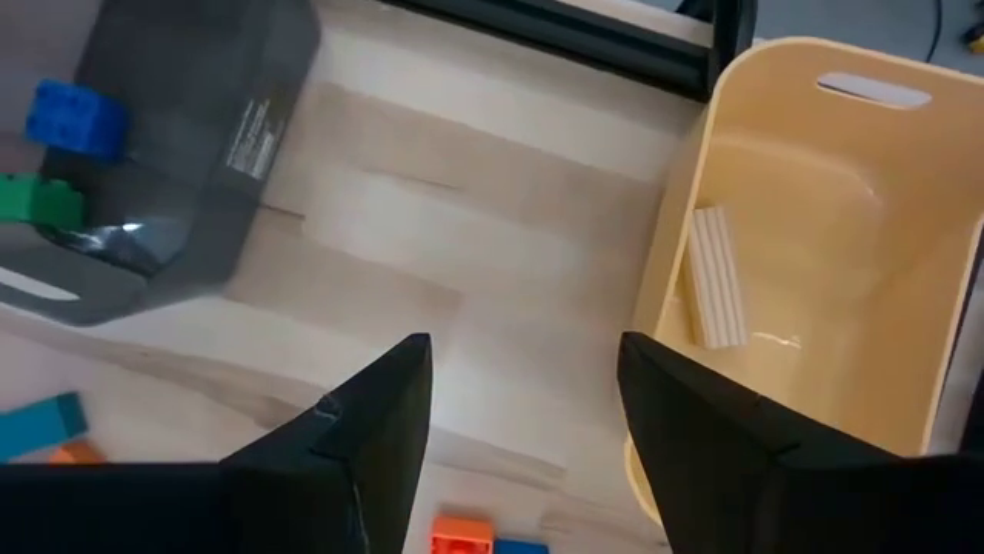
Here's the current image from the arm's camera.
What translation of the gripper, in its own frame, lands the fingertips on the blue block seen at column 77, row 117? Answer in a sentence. In the end effector's own frame, reaching the blue block seen at column 77, row 117 takes a move of 224 millimetres to the left, 42 millimetres up and 171 millimetres forward.
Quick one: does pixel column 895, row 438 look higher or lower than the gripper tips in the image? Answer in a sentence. In the image, pixel column 895, row 438 appears lower than the gripper tips.
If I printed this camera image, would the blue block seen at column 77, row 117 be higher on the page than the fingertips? Yep.
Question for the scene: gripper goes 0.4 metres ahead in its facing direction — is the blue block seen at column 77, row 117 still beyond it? nope
